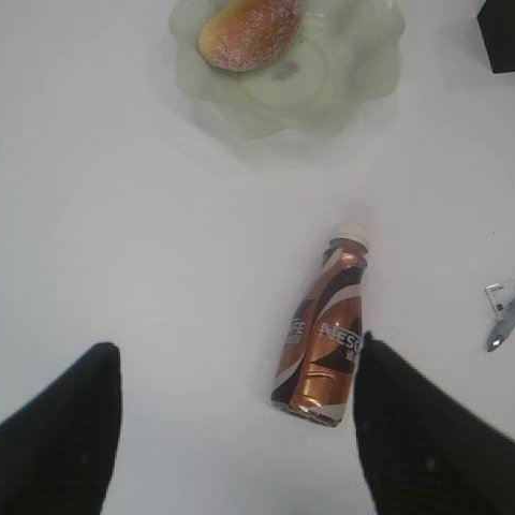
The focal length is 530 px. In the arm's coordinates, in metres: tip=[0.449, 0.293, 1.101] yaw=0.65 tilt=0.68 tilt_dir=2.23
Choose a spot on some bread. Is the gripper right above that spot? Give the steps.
Bread: at (248, 34)
Where the gripper would land: (233, 403)
Error right in the image ≈ 0.011 m
Error up in the image ≈ 0.325 m
Image right, in the arm's axes = (cos(yaw), sin(yaw)) = (cos(0.65), sin(0.65)) = (0.796, 0.605)
Image up, in the arm's axes = (-sin(yaw), cos(yaw)) = (-0.605, 0.796)
Move = error right · image right + error up · image up = 0.011 · (0.796, 0.605) + 0.325 · (-0.605, 0.796) = (-0.188, 0.265) m
New position = tip + move = (0.449, 0.293) + (-0.188, 0.265) = (0.261, 0.558) m
Distance to move = √((-0.188)² + 0.265²) = 0.325 m
Lined up (within 0.02 m)? 0.325 ≥ 0.02, so no
